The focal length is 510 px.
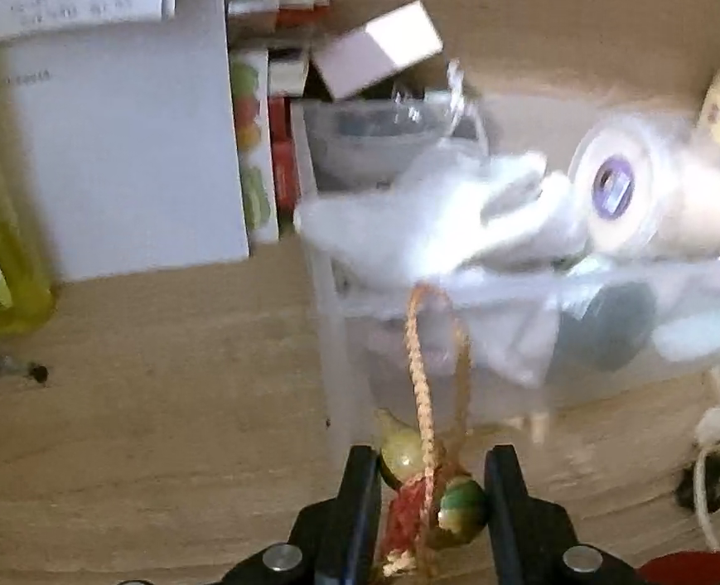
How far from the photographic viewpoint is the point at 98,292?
0.848ft

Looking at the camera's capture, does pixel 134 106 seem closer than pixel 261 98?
Yes

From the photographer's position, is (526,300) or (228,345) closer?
(526,300)

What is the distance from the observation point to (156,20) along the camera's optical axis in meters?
0.18

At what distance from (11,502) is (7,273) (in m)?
0.11

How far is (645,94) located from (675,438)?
0.33 meters

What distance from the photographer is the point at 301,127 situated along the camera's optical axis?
0.23 meters

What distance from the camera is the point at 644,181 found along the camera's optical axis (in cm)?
18.5

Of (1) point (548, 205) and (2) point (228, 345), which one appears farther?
(2) point (228, 345)

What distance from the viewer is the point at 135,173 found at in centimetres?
22.8

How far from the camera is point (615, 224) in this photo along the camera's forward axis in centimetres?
19.3

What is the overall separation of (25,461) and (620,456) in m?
0.25

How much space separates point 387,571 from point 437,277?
75 millimetres

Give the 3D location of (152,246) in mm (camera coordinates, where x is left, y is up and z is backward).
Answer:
(110, 25, -254)

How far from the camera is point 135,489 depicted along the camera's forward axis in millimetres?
169

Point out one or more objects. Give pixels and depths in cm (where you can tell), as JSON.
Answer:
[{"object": "beaded charm", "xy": [461, 513], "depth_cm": 10.0}, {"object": "orange braided cord", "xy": [417, 364]}]

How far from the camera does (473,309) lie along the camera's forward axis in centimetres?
13.4

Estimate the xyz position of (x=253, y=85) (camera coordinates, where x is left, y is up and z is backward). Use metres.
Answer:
(0.054, 0.101, -0.232)
